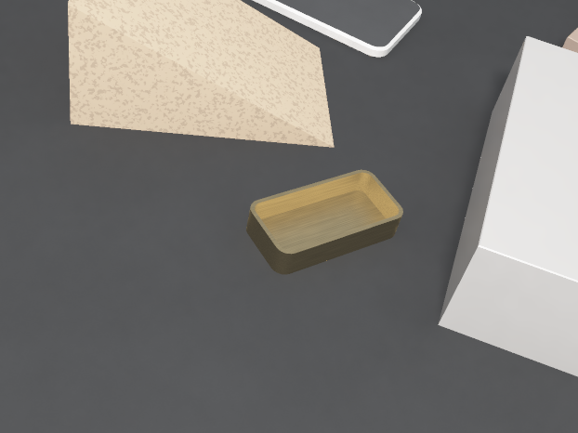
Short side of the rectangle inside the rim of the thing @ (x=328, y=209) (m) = 0.034
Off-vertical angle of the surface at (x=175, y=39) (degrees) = 63
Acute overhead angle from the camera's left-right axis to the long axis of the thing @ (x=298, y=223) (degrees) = 31
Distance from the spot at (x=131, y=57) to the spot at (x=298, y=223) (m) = 0.121
